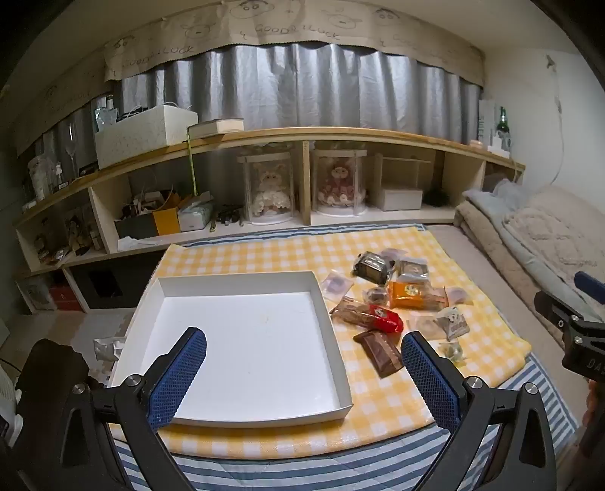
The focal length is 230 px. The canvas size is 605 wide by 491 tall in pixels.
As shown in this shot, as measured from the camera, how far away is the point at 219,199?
33.75 inches

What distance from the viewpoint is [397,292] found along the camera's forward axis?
0.404m

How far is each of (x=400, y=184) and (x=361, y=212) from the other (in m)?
0.216

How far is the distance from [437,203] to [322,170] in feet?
1.819

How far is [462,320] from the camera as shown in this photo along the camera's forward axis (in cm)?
33.9

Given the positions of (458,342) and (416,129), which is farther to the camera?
(416,129)

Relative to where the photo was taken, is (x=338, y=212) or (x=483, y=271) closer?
(x=483, y=271)

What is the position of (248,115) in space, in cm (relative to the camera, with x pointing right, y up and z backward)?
(-20.3, 53.8, -74.8)

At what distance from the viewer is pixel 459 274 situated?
1.570 feet

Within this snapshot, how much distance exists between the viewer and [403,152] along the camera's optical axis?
826 mm

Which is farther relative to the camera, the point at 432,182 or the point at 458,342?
the point at 432,182

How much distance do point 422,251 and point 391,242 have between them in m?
0.082

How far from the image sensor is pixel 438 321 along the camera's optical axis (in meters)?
0.341

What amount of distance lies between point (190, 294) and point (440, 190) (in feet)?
3.549

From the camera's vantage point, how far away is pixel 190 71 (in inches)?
24.72

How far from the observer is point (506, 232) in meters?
0.527

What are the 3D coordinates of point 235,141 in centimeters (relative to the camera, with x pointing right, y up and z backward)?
(-18.7, 32.9, -57.8)
